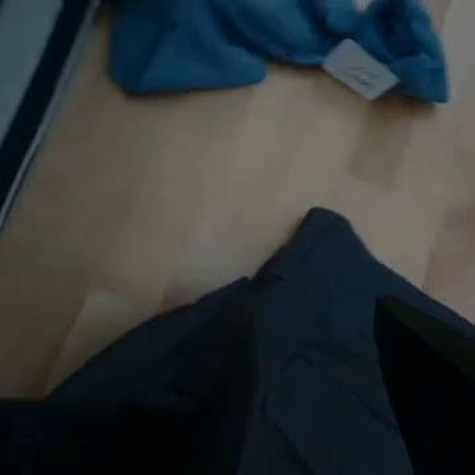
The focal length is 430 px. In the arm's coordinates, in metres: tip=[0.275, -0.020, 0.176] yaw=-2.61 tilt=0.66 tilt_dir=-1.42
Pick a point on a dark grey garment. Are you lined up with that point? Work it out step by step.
Dark grey garment: at (300, 345)
Spot straight below the gripper: (217, 339)
Offset right in the image: about 0.045 m
Offset up in the image: about -0.004 m
Image right, in the arm's axes = (cos(yaw), sin(yaw)) = (cos(-2.61), sin(-2.61)) = (-0.862, -0.507)
Image up, in the arm's axes = (-sin(yaw), cos(yaw)) = (0.507, -0.862)
Move = offset right * image right + offset up * image up = 0.045 * (-0.862, -0.507) + (-0.004) * (0.507, -0.862) = (-0.041, -0.019) m
Target = tip + move = (0.275, -0.020) + (-0.041, -0.019) = (0.234, -0.039) m
Length of the move = sqrt((-0.041)^2 + (-0.019)^2) = 0.045 m
Lined up (within 0.02 m)? 0.045 >= 0.02, so no
